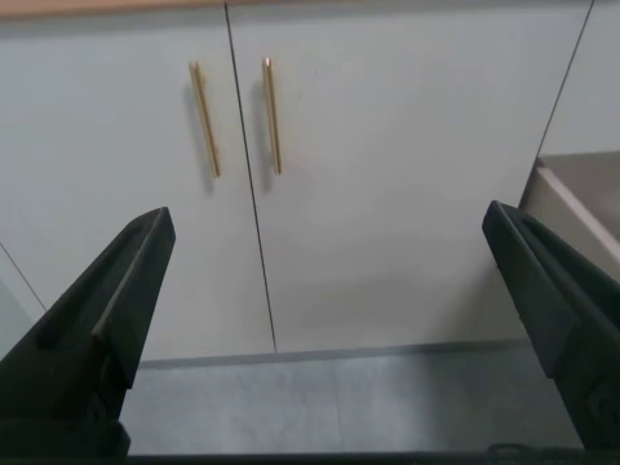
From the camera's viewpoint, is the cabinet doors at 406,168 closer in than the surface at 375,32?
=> no
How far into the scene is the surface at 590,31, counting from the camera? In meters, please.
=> 0.491 m
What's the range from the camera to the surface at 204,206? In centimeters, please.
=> 60.5 cm
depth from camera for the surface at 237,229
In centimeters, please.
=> 64.0 cm
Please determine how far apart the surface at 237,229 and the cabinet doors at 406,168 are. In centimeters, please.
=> 26.6 cm
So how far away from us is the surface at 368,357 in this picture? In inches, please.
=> 39.5 in
